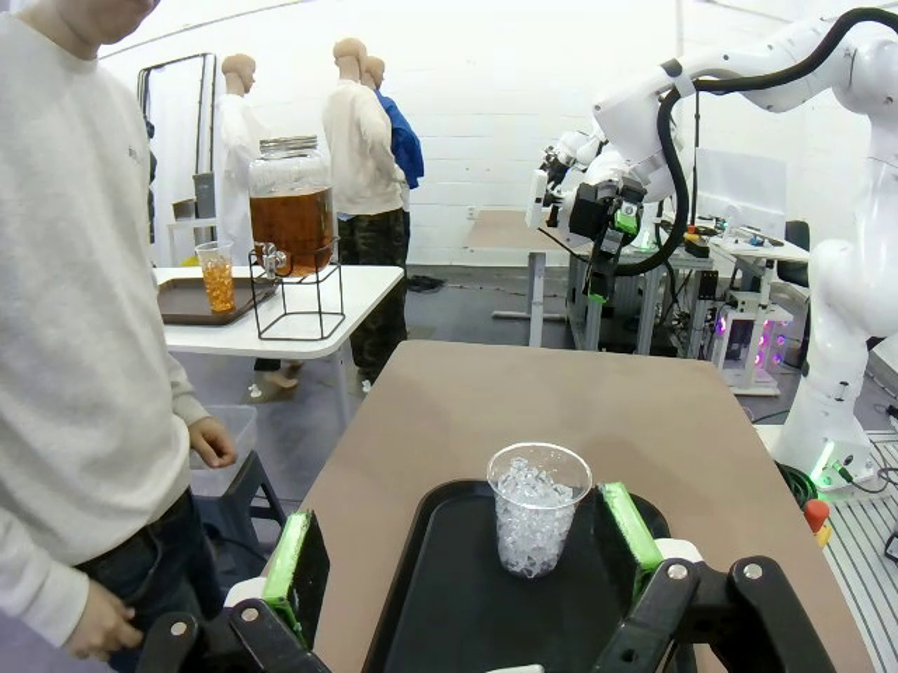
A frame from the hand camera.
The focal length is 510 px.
The jar at [291, 202] is at a depth of 0.80 m.
Taking its longest dimension, the cup at [540, 480] measures about 0.12 m.
Judging by eye, the cup at [540, 480] is 0.43 m from the camera.
